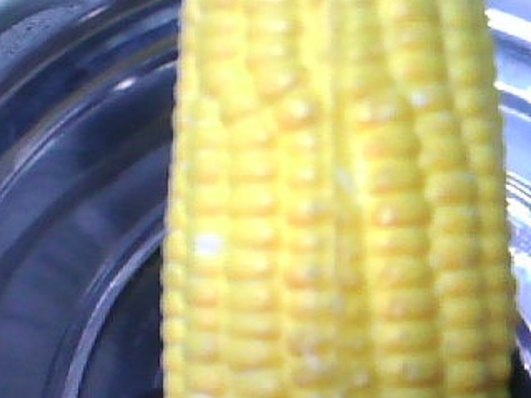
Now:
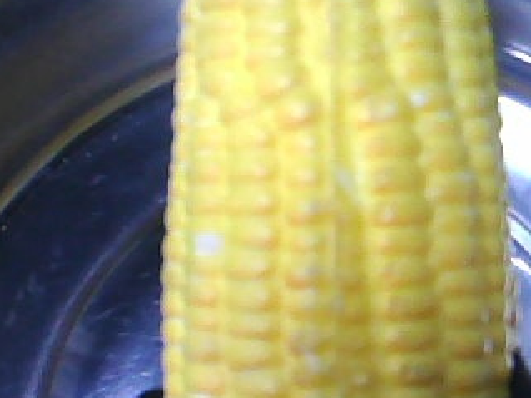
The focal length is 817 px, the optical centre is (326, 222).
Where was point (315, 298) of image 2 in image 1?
moved
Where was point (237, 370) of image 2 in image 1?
moved
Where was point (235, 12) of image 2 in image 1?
moved
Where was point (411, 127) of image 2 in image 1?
moved
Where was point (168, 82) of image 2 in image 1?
hidden
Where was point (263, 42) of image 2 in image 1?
moved
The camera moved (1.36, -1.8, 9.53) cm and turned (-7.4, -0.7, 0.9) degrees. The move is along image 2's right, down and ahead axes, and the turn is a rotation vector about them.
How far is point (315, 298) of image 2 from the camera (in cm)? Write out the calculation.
In image 1: it moved, so can't triangulate
Depth ~ 9.2 cm
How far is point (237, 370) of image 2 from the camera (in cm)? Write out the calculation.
In image 1: it moved, so can't triangulate
Depth ~ 9.4 cm
